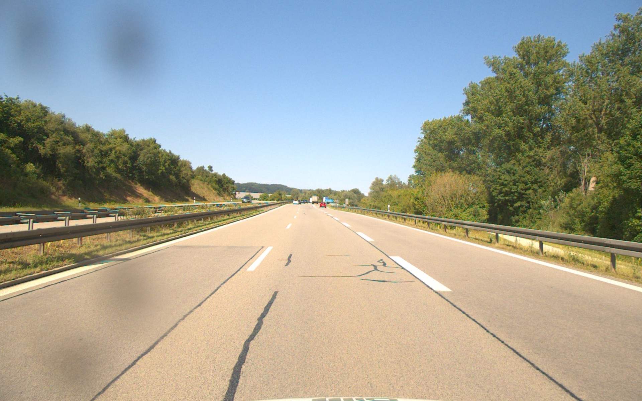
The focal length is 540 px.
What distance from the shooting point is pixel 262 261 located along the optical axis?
13.7 m

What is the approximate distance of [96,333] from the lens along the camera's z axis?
6256 mm

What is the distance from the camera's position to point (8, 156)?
49867 mm

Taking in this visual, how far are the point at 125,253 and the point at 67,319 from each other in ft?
27.2

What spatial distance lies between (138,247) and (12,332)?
34.1 feet

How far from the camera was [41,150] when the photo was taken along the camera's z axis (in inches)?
2072

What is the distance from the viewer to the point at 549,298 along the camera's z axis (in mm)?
8849

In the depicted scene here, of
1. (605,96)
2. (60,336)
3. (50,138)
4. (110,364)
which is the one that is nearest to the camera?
(110,364)

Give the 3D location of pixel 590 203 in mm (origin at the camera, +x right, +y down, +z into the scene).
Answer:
(27566, 570, 56404)

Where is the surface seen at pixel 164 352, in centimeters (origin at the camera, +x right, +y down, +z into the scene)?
(-162, 149, 542)

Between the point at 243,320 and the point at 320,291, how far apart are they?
7.97 feet

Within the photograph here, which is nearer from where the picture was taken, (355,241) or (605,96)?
(355,241)

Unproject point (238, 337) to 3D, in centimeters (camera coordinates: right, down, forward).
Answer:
(-99, 151, 610)

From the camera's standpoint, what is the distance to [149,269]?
1186 centimetres

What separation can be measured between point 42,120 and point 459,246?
51053mm

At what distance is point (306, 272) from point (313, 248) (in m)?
5.53

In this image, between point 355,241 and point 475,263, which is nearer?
point 475,263

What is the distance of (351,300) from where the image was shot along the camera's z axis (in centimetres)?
841

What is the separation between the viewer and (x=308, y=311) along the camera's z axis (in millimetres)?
7463

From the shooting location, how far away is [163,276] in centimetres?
1082

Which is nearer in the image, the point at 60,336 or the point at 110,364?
the point at 110,364

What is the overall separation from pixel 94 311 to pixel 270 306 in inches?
95.5

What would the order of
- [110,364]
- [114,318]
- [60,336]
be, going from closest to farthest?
[110,364], [60,336], [114,318]
